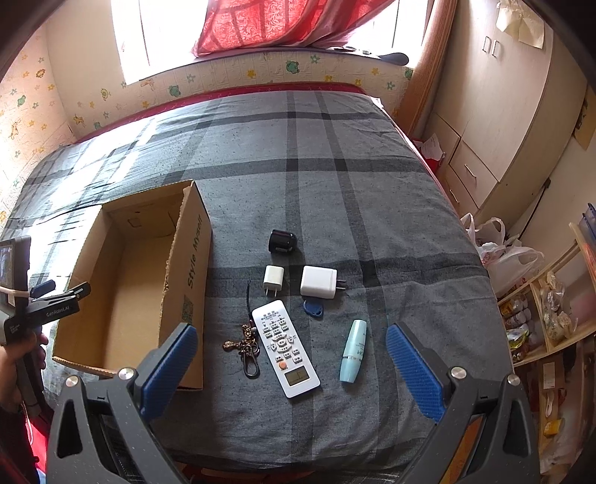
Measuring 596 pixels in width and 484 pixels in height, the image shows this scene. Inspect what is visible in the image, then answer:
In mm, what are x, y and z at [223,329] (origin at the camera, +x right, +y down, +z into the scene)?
(-102, 103, 313)

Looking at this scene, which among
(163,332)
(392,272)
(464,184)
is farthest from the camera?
(464,184)

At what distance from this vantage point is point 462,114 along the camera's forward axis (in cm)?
79.5

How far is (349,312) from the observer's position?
1.048 ft

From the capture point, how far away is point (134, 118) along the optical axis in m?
0.91

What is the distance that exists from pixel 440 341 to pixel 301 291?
0.745 feet

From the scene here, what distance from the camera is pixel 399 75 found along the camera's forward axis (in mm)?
921

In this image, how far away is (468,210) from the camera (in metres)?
0.92

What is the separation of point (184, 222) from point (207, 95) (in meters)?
1.11

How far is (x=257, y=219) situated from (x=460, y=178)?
115.4 cm

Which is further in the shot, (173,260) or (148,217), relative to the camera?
(148,217)

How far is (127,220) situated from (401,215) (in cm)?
54.1

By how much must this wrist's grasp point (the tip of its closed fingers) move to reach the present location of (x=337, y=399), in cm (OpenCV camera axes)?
(5.4, 14.4, 12.3)

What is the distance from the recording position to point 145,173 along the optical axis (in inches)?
21.06

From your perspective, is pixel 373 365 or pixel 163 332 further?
pixel 373 365

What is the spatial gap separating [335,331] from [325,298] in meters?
0.05

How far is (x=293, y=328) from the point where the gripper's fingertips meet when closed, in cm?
17.7

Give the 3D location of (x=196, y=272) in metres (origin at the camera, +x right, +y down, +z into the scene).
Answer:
(-0.141, 0.020, 0.310)

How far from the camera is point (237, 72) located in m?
0.93

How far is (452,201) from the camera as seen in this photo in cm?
104.8

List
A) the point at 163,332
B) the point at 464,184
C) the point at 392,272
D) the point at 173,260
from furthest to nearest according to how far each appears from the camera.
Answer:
1. the point at 464,184
2. the point at 392,272
3. the point at 173,260
4. the point at 163,332

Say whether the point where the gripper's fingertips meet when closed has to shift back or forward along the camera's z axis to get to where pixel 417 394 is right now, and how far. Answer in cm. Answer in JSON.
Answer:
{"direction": "back", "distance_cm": 5.5}

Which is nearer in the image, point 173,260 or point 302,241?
point 173,260

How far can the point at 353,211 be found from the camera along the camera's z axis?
0.42 m

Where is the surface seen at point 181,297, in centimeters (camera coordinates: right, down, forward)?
(-13.5, 4.7, 25.2)

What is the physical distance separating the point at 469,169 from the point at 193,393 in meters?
1.35

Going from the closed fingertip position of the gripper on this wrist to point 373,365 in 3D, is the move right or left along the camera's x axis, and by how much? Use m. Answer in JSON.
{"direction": "right", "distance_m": 0.107}
